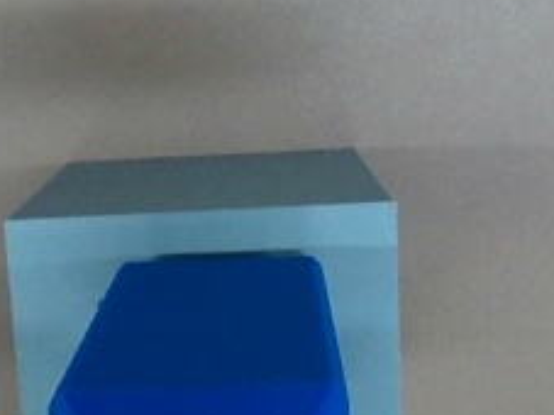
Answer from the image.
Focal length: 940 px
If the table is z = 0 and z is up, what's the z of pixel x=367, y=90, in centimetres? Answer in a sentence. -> It's 0.0cm up.
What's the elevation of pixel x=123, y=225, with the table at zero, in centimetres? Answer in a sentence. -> Its height is 8.1cm.
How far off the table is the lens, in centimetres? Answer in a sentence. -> It's 29.3cm up.
